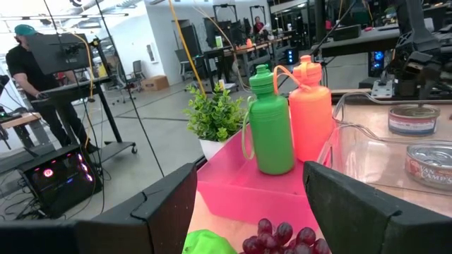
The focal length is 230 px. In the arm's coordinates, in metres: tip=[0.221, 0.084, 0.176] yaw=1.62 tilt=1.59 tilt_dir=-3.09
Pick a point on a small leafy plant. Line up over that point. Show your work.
Small leafy plant: pixel (215, 113)
Where the gripper would land: below the image
Gap right in the image ≈ -0.046 m
Gap up in the image ≈ 0.335 m
Image right, in the arm's axes = (cos(yaw), sin(yaw)) = (cos(1.62), sin(1.62)) = (-0.049, 0.999)
Image up, in the arm's axes = (-sin(yaw), cos(yaw)) = (-0.999, -0.049)
Move = gap right × image right + gap up × image up = -0.046 × (-0.049, 0.999) + 0.335 × (-0.999, -0.049) = (-0.332, -0.062) m
Goal = tip + move = (0.221, 0.084) + (-0.332, -0.062) = (-0.111, 0.022) m
Distance to move = √((-0.332)² + (-0.062)²) = 0.338 m
Already lined up (within 0.02 m)? 0.338 ≥ 0.02, so no
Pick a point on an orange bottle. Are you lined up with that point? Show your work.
Orange bottle: pixel (309, 101)
Where the gripper would land: below the image
Gap right in the image ≈ 0.119 m
Gap up in the image ≈ 0.279 m
Image right, in the arm's axes = (cos(yaw), sin(yaw)) = (cos(1.62), sin(1.62)) = (-0.049, 0.999)
Image up, in the arm's axes = (-sin(yaw), cos(yaw)) = (-0.999, -0.049)
Move = gap right × image right + gap up × image up = 0.119 × (-0.049, 0.999) + 0.279 × (-0.999, -0.049) = (-0.285, 0.105) m
Goal = tip + move = (0.221, 0.084) + (-0.285, 0.105) = (-0.064, 0.189) m
Distance to move = √((-0.285)² + 0.105²) = 0.304 m
Lined up (within 0.02 m)? 0.304 ≥ 0.02, so no
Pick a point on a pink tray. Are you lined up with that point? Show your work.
Pink tray: pixel (247, 195)
Where the gripper would land: below the image
Gap right in the image ≈ -0.007 m
Gap up in the image ≈ 0.156 m
Image right, in the arm's axes = (cos(yaw), sin(yaw)) = (cos(1.62), sin(1.62)) = (-0.049, 0.999)
Image up, in the arm's axes = (-sin(yaw), cos(yaw)) = (-0.999, -0.049)
Move = gap right × image right + gap up × image up = -0.007 × (-0.049, 0.999) + 0.156 × (-0.999, -0.049) = (-0.156, -0.015) m
Goal = tip + move = (0.221, 0.084) + (-0.156, -0.015) = (0.065, 0.069) m
Distance to move = √((-0.156)² + (-0.015)²) = 0.157 m
Lined up (within 0.02 m)? 0.157 ≥ 0.02, so no
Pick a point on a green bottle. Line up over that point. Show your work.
Green bottle: pixel (267, 113)
Where the gripper would land: below the image
Gap right in the image ≈ 0.045 m
Gap up in the image ≈ 0.270 m
Image right, in the arm's axes = (cos(yaw), sin(yaw)) = (cos(1.62), sin(1.62)) = (-0.049, 0.999)
Image up, in the arm's axes = (-sin(yaw), cos(yaw)) = (-0.999, -0.049)
Move = gap right × image right + gap up × image up = 0.045 × (-0.049, 0.999) + 0.270 × (-0.999, -0.049) = (-0.272, 0.032) m
Goal = tip + move = (0.221, 0.084) + (-0.272, 0.032) = (-0.051, 0.116) m
Distance to move = √((-0.272)² + 0.032²) = 0.274 m
Already lined up (within 0.02 m)? 0.274 ≥ 0.02, so no
